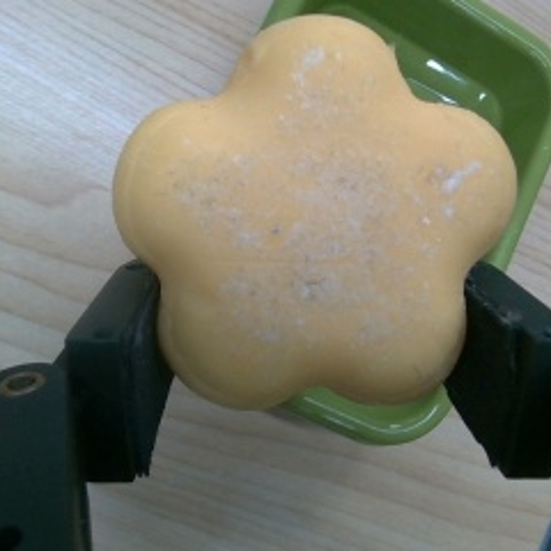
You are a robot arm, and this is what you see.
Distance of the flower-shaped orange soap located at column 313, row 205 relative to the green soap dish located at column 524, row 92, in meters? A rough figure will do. 0.12 m
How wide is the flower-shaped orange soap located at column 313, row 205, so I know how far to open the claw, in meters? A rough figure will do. 0.06 m
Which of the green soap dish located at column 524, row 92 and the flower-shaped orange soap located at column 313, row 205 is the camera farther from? the green soap dish
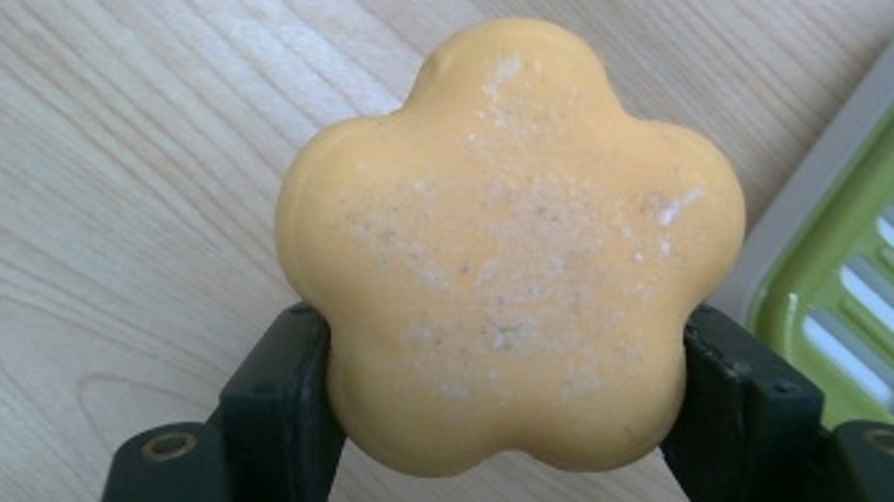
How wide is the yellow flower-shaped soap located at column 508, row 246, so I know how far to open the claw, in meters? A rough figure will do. 0.06 m
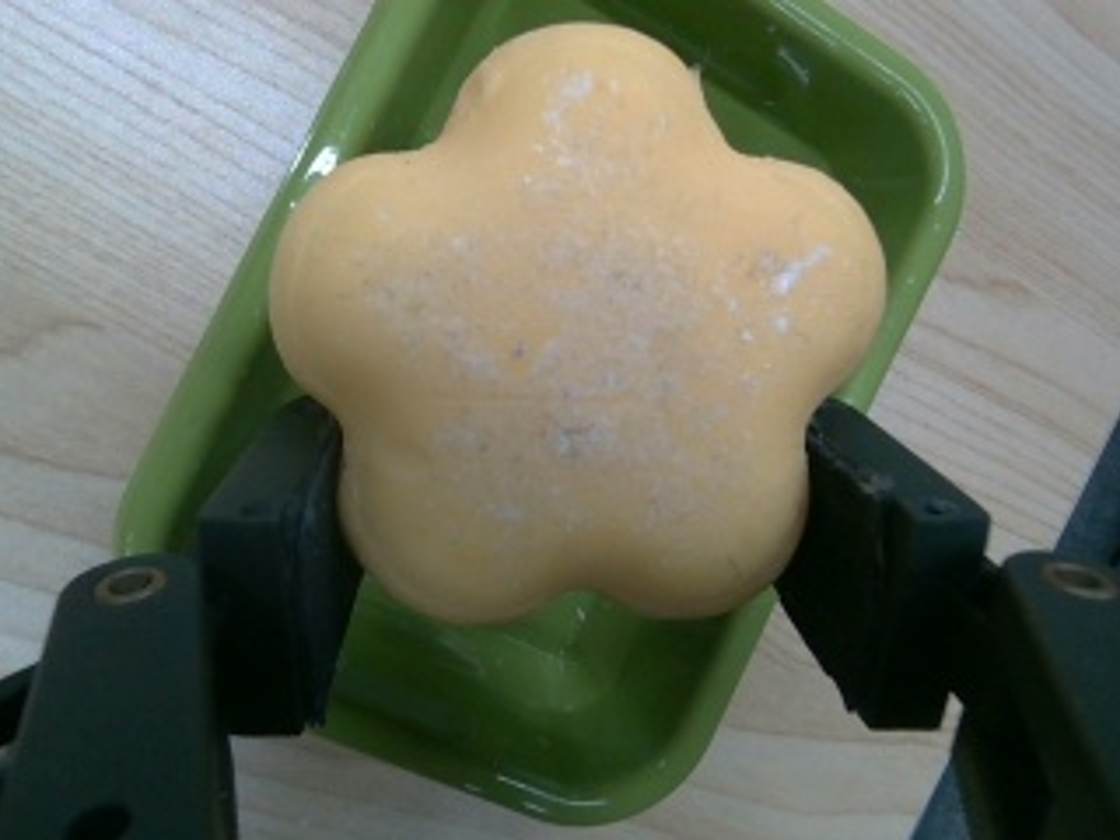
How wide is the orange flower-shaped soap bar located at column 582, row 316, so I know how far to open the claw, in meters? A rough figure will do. 0.06 m
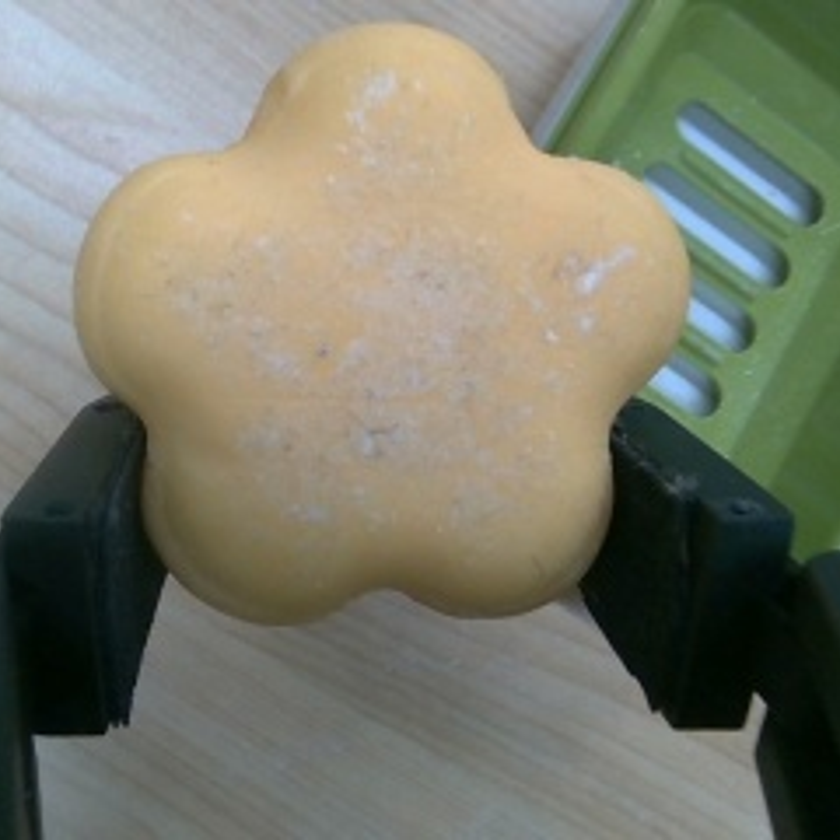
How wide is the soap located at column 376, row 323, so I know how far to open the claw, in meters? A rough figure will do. 0.06 m
